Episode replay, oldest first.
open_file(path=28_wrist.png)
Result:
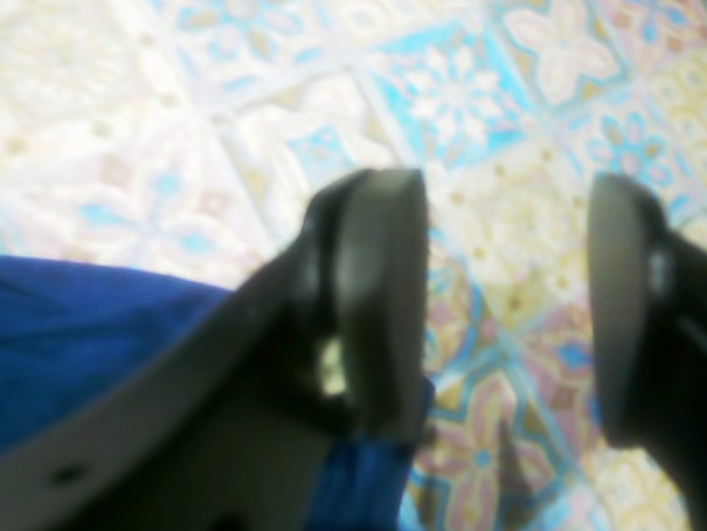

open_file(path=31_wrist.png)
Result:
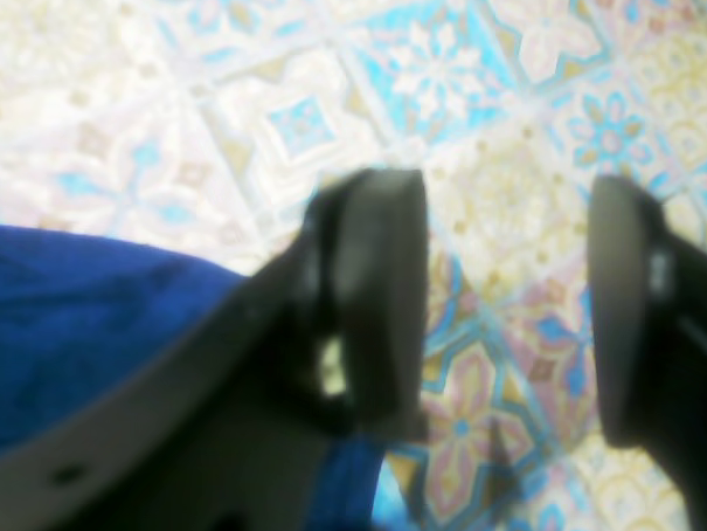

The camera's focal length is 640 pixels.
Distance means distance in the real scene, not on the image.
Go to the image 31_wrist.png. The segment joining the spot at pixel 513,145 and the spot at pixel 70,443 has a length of 34 centimeters.
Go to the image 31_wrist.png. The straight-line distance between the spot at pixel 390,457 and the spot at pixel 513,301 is 11 centimeters.
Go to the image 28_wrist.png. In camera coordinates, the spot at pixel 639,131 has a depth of 39 centimeters.
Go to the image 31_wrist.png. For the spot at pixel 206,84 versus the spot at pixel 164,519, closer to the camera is the spot at pixel 164,519.
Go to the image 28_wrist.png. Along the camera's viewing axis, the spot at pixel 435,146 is 35 centimeters out.
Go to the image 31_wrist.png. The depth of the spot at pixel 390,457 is 32 centimeters.
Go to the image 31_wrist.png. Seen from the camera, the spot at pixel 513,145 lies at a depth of 37 centimeters.
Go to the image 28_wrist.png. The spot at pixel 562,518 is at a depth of 32 centimeters.
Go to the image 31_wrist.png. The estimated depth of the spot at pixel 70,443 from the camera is 7 centimeters.
